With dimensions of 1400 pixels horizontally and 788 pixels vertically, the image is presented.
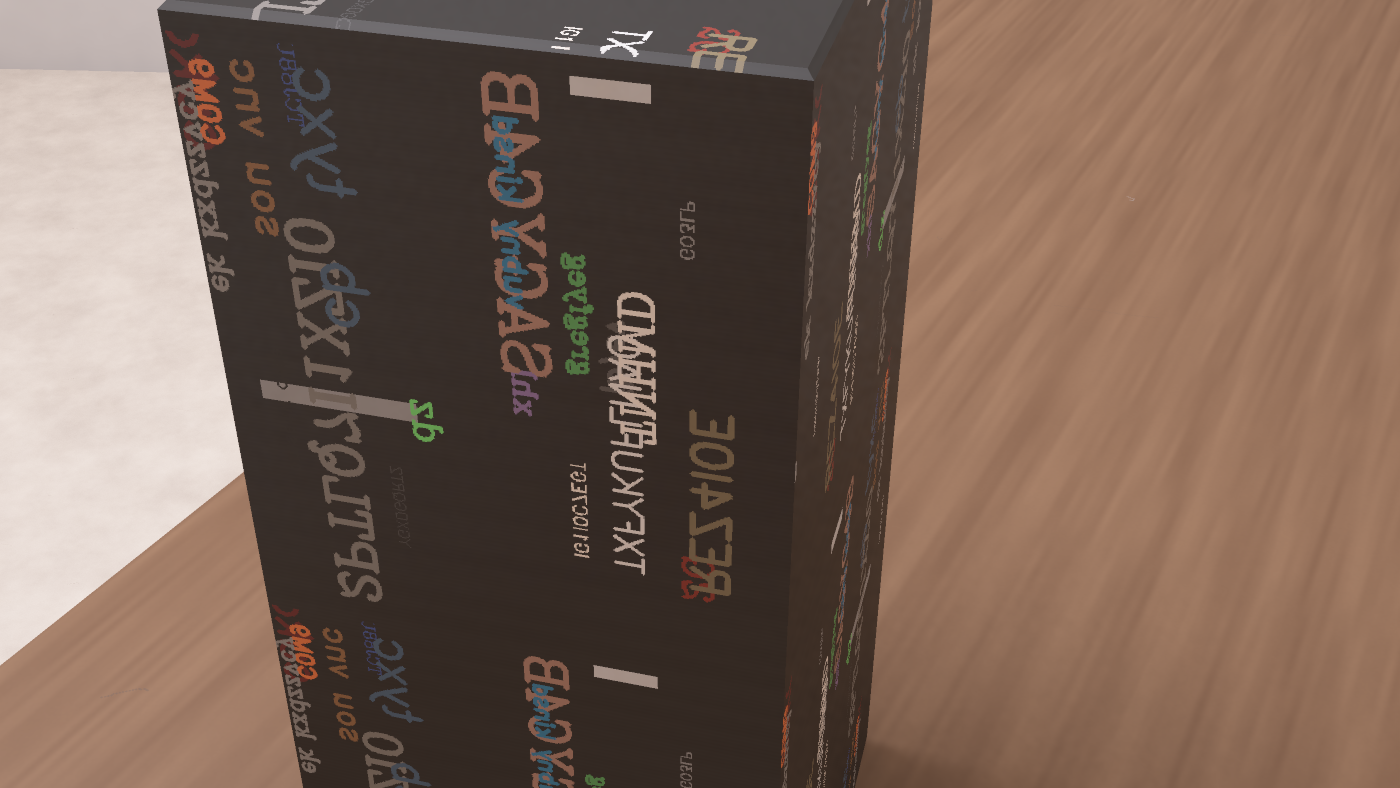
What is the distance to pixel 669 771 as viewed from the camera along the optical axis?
0.202 meters

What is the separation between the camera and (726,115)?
151 mm

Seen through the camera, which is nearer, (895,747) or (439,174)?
(439,174)

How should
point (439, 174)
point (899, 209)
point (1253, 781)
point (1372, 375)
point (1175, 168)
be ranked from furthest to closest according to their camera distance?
point (1175, 168), point (1372, 375), point (1253, 781), point (899, 209), point (439, 174)

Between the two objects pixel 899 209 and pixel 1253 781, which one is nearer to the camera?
pixel 899 209

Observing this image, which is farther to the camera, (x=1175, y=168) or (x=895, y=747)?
(x=1175, y=168)

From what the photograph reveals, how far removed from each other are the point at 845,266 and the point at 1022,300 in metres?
0.285

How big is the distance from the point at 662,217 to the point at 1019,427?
26.6 centimetres

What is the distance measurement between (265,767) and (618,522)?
6.44 inches

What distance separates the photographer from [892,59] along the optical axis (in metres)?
0.201

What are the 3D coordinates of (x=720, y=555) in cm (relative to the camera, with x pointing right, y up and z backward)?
(0.2, -1.8, -18.0)

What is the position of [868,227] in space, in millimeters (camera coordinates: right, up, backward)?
(21, 21, -202)

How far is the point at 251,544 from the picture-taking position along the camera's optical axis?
1.216 feet

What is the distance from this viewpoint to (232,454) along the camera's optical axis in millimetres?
1571

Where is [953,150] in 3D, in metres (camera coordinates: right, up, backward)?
(0.083, 0.080, -0.540)

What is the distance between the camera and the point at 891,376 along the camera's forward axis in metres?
0.261

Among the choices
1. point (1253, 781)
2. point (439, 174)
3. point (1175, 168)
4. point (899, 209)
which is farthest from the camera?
point (1175, 168)

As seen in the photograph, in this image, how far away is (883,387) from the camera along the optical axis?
251 mm

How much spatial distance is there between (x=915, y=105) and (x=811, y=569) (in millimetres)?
75

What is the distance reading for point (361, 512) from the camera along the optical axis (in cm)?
19.1

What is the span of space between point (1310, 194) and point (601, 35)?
41.5cm

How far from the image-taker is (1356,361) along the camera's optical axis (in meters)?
0.436

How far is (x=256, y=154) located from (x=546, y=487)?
4.7 cm
